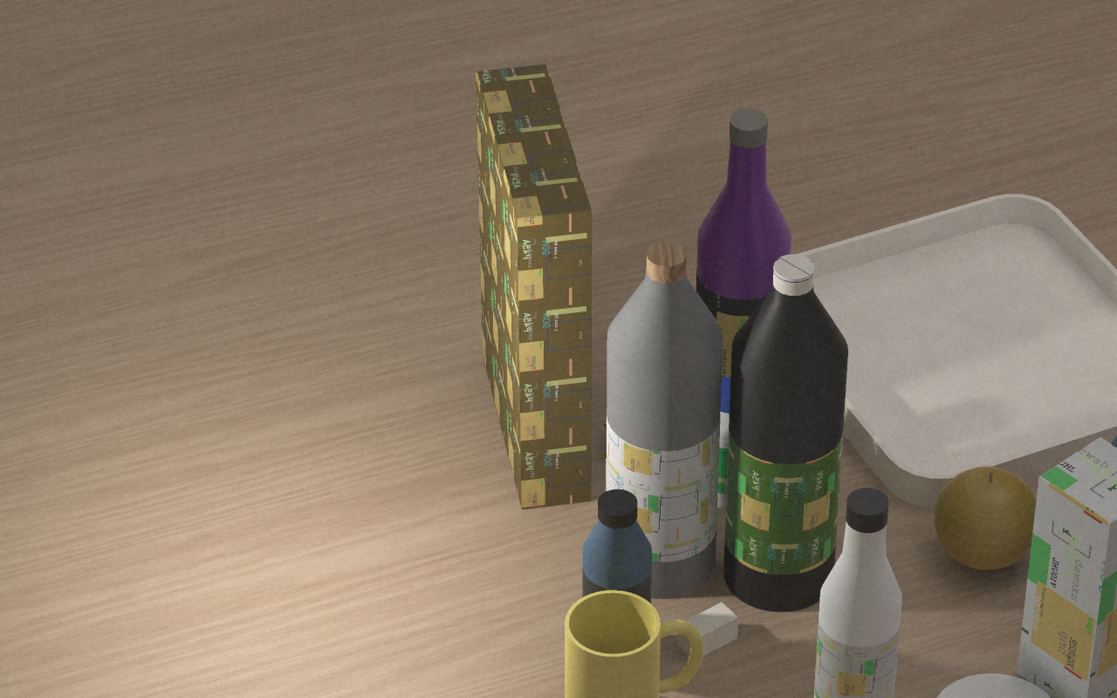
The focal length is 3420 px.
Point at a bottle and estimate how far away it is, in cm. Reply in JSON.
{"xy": [668, 420], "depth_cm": 258.8}
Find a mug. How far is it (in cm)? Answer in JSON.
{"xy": [621, 647], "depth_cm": 259.9}
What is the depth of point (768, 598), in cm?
268.6
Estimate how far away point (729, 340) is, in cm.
278.9
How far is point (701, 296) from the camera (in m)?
2.786
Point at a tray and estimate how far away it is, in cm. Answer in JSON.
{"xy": [973, 342], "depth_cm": 294.9}
